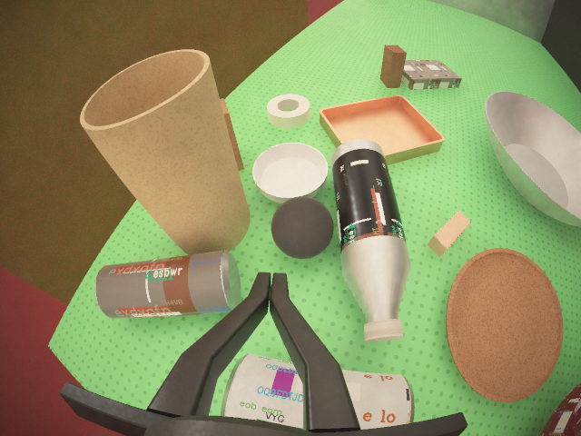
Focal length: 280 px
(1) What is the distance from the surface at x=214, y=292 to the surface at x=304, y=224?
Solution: approximately 89 mm
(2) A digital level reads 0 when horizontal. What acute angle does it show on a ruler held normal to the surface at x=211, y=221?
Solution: approximately 2 degrees
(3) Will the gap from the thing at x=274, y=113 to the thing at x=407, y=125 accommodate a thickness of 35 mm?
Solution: no
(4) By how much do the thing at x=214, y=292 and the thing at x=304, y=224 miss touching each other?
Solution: approximately 39 mm
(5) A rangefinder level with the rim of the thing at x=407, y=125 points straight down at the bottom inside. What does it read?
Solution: approximately 16 mm
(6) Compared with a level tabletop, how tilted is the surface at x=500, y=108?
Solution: approximately 52 degrees
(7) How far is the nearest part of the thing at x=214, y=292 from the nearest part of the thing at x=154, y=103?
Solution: approximately 10 mm
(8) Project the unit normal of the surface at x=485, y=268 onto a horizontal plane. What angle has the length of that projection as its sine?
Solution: approximately 16 degrees
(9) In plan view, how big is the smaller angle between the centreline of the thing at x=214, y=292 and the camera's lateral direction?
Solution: approximately 8 degrees
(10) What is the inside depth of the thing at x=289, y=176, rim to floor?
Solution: approximately 18 mm
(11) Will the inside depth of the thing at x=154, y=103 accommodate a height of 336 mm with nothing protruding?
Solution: no
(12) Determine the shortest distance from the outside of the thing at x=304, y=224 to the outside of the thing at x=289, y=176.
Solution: approximately 10 mm
